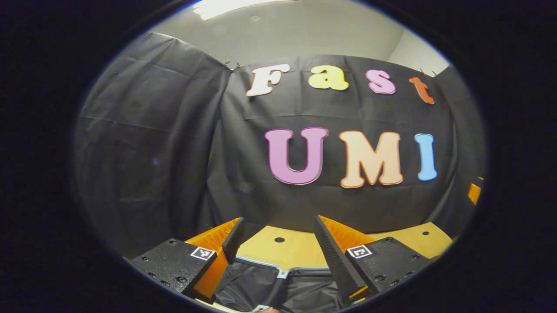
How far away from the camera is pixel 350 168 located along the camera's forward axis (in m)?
0.576

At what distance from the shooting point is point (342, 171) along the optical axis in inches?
23.25

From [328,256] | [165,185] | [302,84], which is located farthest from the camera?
[302,84]

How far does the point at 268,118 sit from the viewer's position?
28.78 inches

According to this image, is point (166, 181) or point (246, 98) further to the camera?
point (246, 98)

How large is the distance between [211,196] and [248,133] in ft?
1.671

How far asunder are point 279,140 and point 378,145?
498 millimetres

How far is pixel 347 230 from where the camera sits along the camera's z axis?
0.103 metres

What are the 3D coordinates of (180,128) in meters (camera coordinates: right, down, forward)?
(-0.524, -0.191, 0.600)

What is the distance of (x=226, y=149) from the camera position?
81.7cm

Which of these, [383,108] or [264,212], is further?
[264,212]

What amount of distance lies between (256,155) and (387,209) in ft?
2.566

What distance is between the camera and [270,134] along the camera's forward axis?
2.324 ft

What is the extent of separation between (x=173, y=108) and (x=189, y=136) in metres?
0.210

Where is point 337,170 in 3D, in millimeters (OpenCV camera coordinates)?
(271, 58, 600)

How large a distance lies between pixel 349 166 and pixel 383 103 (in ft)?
1.462

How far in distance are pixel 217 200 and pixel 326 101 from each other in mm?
926

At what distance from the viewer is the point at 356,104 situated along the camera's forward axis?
1.907 feet

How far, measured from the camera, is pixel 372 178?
541mm

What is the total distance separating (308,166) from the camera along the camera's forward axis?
63.5 centimetres

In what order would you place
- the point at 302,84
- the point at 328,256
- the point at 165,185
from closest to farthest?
the point at 328,256, the point at 165,185, the point at 302,84

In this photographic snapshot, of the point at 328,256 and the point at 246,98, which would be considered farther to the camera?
the point at 246,98

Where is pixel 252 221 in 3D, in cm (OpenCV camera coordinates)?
(-16.3, 45.0, 80.2)
